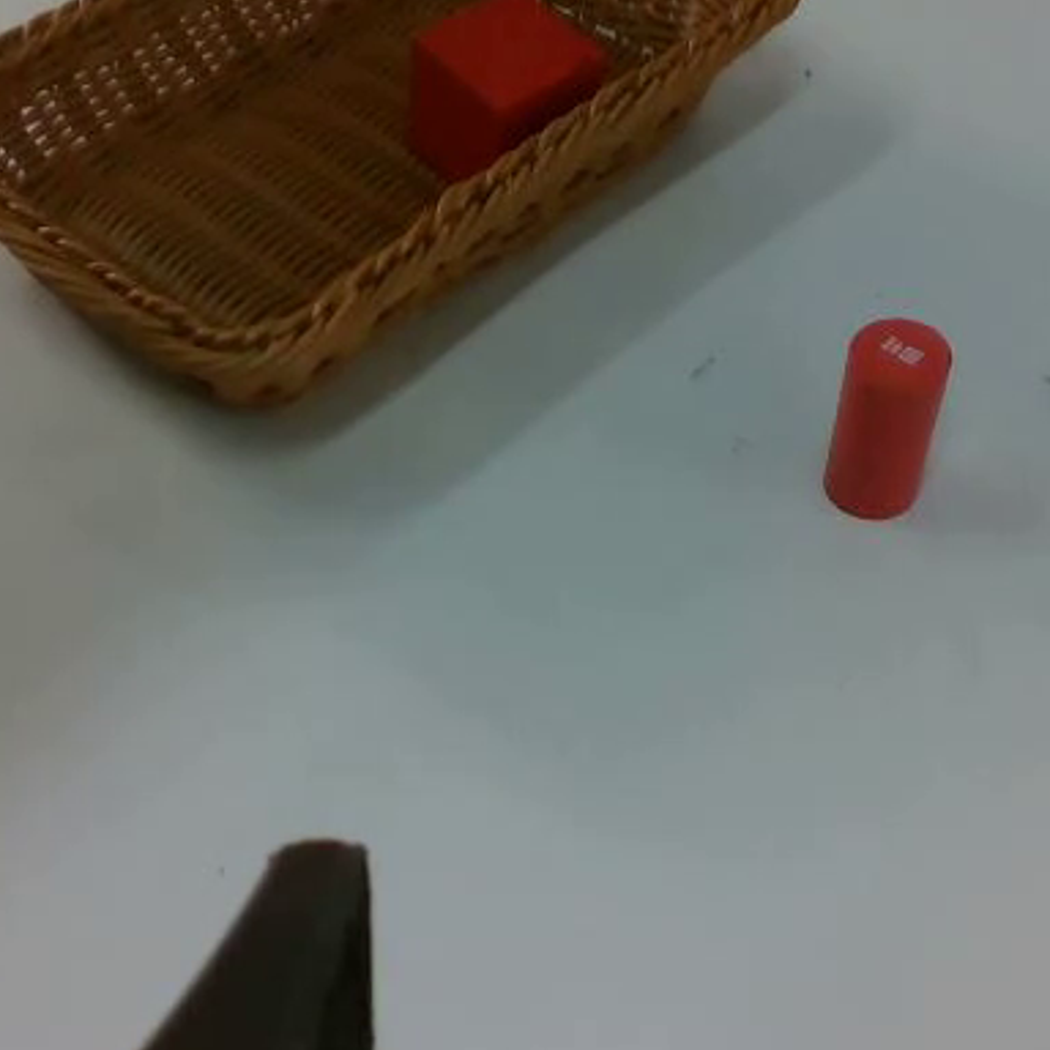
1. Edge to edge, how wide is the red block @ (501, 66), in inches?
I'd estimate 2.6 inches.
